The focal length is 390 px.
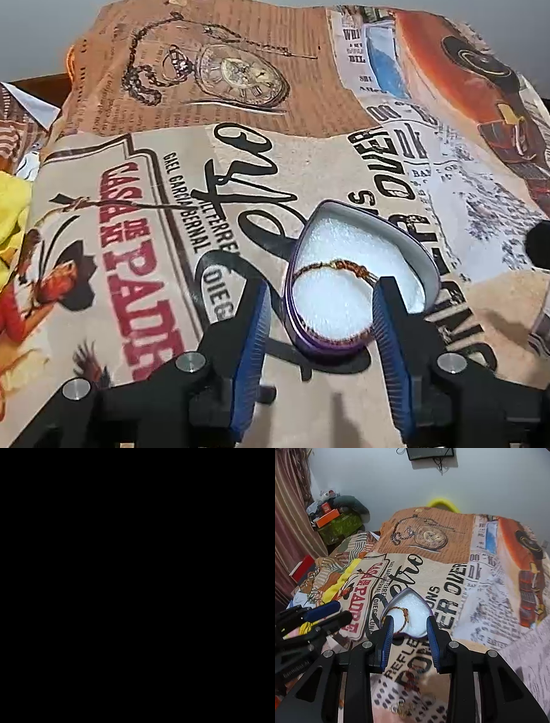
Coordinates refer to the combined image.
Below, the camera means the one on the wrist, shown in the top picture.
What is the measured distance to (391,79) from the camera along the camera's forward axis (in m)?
0.588

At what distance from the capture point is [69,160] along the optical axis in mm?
367

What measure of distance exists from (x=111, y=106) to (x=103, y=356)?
309 mm

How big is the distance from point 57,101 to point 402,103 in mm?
693

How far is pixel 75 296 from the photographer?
23.9 cm

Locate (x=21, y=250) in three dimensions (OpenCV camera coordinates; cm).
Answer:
(-21.9, 2.7, 28.1)

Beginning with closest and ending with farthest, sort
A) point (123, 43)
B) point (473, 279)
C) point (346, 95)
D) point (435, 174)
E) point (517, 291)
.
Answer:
point (517, 291) → point (473, 279) → point (435, 174) → point (123, 43) → point (346, 95)

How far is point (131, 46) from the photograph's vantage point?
445 mm

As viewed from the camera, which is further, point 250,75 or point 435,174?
point 250,75

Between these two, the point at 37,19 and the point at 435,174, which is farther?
the point at 37,19

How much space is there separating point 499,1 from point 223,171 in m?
1.567

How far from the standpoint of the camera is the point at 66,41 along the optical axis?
3.845ft

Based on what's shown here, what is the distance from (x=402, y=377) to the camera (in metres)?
0.080

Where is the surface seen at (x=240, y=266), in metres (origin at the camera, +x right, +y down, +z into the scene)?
(-0.024, 0.029, 0.267)

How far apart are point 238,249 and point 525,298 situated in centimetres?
21.3

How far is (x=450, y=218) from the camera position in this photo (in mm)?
317

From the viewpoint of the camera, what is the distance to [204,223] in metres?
0.289
